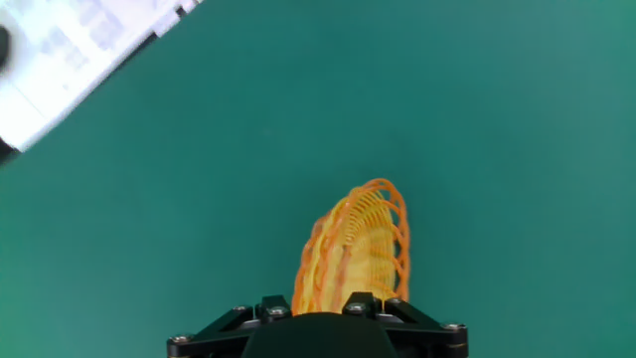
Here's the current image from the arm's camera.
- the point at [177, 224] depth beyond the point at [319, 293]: 5.0 inches
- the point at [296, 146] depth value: 18.0 inches
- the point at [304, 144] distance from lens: 18.0 inches
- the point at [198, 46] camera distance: 18.5 inches
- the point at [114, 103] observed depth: 18.5 inches
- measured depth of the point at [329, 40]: 18.3 inches
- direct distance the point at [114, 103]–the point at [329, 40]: 9.2 inches
